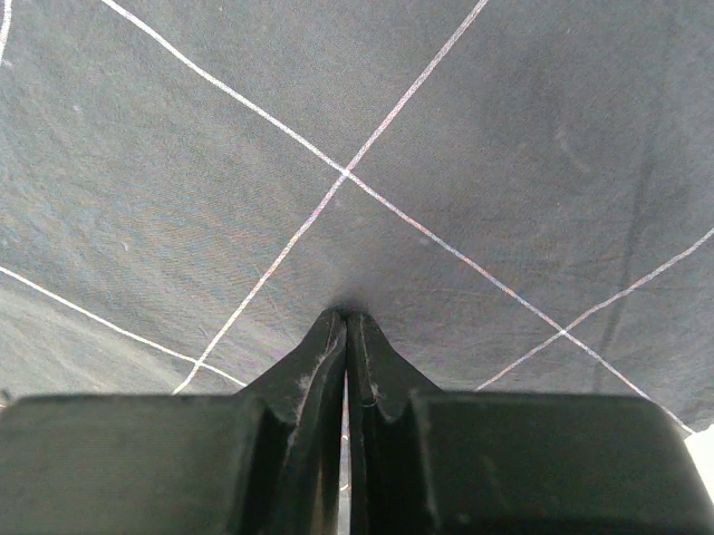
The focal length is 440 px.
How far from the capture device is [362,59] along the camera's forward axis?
0.097 meters

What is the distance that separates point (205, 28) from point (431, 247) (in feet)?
0.255

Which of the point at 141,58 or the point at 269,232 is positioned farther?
the point at 269,232

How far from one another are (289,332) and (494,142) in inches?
3.47

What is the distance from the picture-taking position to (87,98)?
10.9 centimetres

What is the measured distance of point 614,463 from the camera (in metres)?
0.030

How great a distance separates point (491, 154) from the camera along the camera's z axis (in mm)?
107

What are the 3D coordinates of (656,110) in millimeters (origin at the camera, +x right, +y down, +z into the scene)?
(68, -34, 97)

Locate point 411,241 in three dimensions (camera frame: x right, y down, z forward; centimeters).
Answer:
(1.6, -0.6, 12.3)

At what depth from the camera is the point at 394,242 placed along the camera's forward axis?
124 mm

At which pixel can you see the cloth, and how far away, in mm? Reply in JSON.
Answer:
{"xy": [502, 134], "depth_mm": 103}

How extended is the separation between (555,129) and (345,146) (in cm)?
5.0

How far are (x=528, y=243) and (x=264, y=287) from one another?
0.079 meters

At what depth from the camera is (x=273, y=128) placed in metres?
0.109

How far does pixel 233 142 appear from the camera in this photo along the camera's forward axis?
0.367 ft

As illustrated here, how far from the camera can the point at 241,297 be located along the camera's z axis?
0.464 feet

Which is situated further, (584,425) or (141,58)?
(141,58)

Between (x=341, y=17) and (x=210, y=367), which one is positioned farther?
(x=210, y=367)
